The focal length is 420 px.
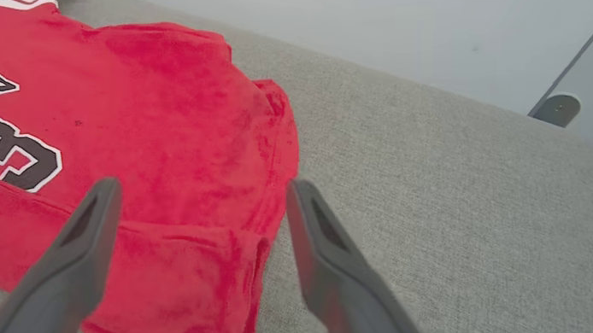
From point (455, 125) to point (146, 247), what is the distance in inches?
10.62

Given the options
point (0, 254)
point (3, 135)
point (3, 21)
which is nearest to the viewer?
point (0, 254)

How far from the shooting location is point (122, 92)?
0.960 feet

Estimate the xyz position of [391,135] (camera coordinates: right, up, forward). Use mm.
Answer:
(69, 24, 340)

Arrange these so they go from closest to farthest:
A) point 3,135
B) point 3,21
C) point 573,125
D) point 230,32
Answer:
point 3,135 → point 3,21 → point 230,32 → point 573,125

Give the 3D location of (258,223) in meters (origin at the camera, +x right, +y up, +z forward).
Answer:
(-0.023, -0.034, 0.253)

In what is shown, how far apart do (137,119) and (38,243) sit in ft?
0.368

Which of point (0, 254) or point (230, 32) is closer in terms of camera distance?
point (0, 254)

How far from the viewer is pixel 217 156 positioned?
268 millimetres

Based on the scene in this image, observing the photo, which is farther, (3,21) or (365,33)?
(365,33)

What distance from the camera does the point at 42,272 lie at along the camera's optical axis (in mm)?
68

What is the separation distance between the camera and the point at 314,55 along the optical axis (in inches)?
16.37

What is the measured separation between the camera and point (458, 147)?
35.1 cm

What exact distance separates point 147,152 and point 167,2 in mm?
440

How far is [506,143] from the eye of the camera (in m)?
0.374

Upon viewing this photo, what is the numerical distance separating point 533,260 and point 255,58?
0.251 metres

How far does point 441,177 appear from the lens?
1.051ft

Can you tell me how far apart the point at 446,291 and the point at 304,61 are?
0.230m

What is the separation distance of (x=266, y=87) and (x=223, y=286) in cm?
16.1

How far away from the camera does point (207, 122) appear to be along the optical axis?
11.09 inches

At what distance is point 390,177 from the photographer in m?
0.307

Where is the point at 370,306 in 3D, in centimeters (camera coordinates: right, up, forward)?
(1.2, -2.4, 7.8)
